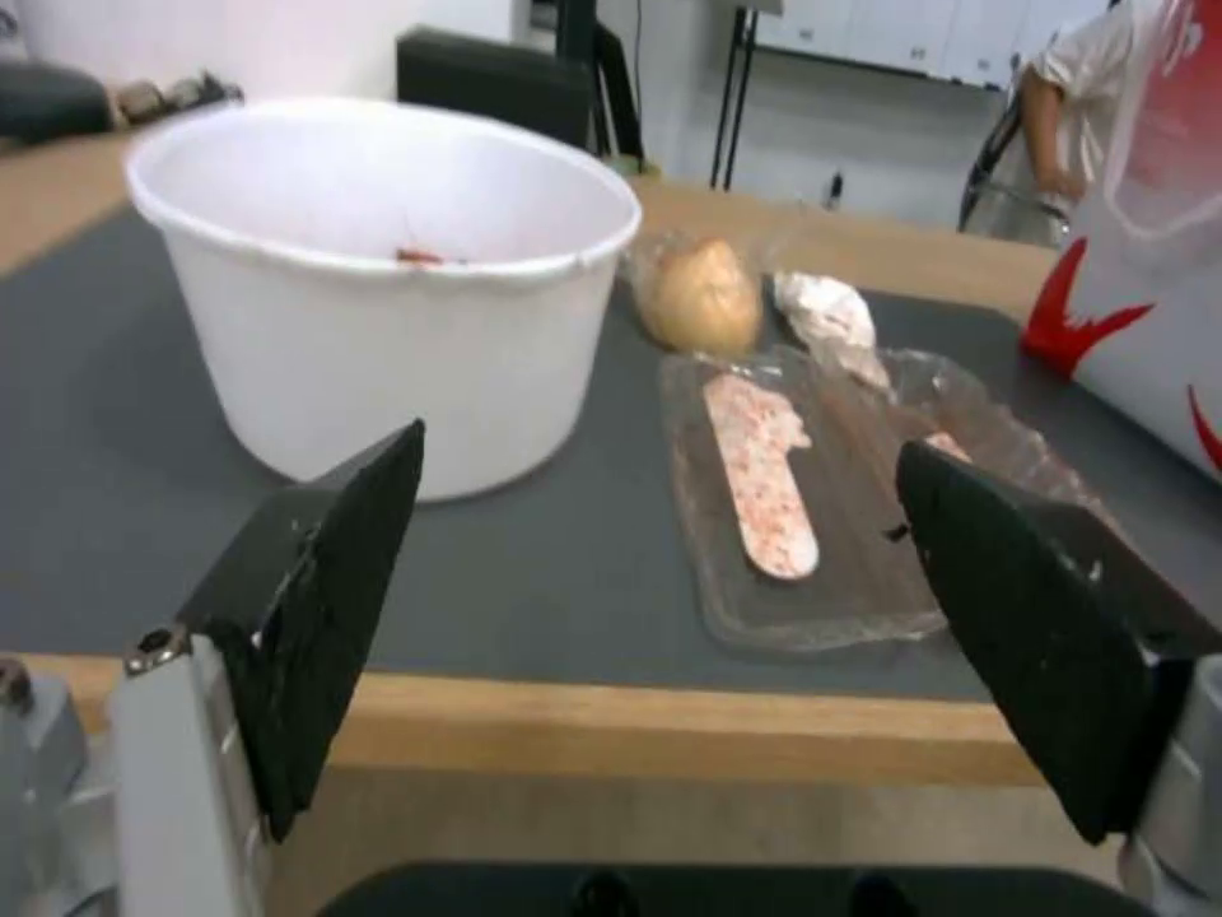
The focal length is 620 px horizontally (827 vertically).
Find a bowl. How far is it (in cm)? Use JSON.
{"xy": [382, 288], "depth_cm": 22.4}
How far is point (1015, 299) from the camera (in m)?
0.67
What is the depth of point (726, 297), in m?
0.42
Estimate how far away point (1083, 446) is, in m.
0.44
